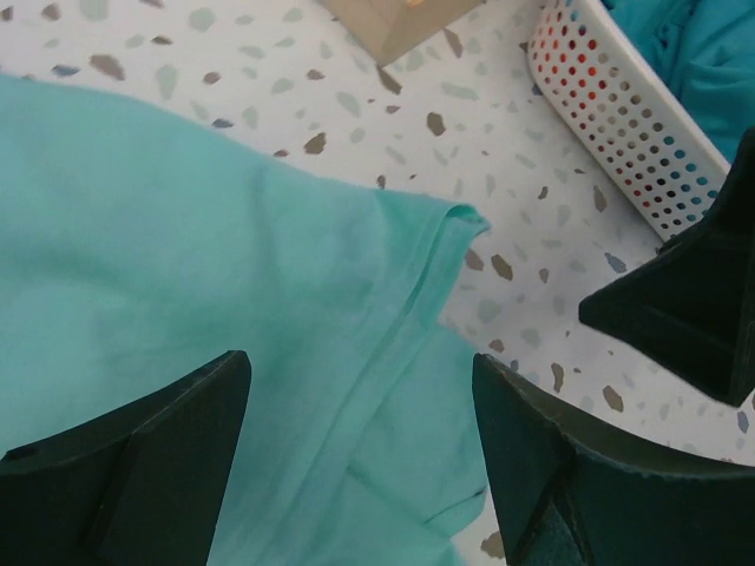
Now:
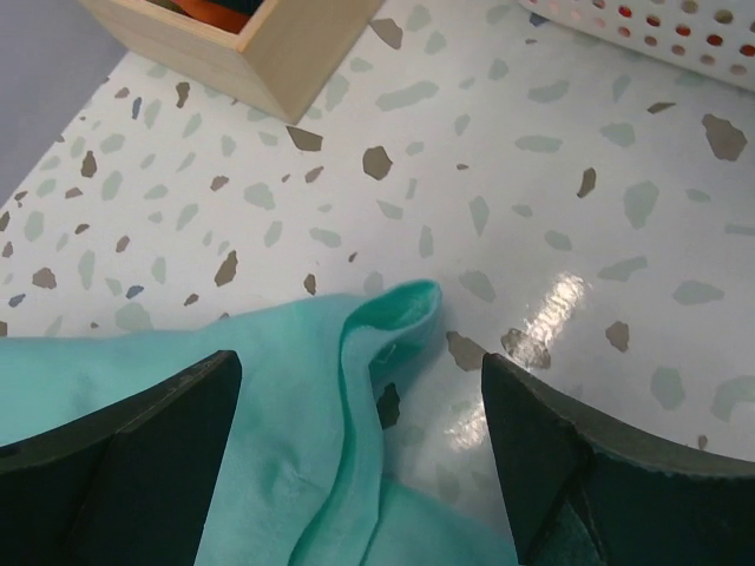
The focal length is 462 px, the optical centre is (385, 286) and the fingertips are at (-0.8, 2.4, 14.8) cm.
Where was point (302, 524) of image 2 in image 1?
[378, 338]
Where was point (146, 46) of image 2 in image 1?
out of view
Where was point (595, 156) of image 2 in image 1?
[549, 181]
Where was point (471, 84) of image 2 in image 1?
[497, 107]
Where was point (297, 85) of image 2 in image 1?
[402, 43]
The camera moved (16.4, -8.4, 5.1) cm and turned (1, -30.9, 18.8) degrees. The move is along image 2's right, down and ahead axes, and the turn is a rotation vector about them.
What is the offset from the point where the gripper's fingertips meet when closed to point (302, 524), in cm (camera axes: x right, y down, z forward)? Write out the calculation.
Match in image 1: (378, 338)
Lens distortion: small
Corrected for the turn = (378, 338) rotated by (-1, 30.9, -18.8) degrees = (671, 309)
Shift in x = 671 - 302 = 369 px
Pixels from centre = 671 - 385 = 286 px
Depth = (focal length × move right - pixels from centre × move ahead) / shift = (462 × 16.4 - 286 × 5.1) / 369 = (7576.8 - 1458.6) / 369 = 6118.2 / 369 = 16.6 cm
Right of the camera = (x - centre x) × depth / focal length = (302 - 385) × 16.6 / 462 = -3.0 cm
Down from the camera = (y - centre y) × depth / focal length = (524 - 286) × 16.6 / 462 = 8.6 cm
From the fingertips = (right, down, depth) - fingertips = (-3.0, 8.6, 16.6) - (-0.8, 2.4, 14.8) = (-2.2, 6.2, 1.8) cm
Between the fingers? no
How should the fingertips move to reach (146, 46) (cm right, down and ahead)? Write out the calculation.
Match in image 1: out of view, so can't triangulate
Depth ≈ 27.4 cm
Right of the camera ≈ -14.4 cm
Down from the camera ≈ -14.5 cm
From the fingertips = (right, down, depth) - fingertips = (-14.4, -14.5, 27.4) - (-0.8, 2.4, 14.8) = (-13.6, -16.9, 12.6) cm
Between the fingers? no
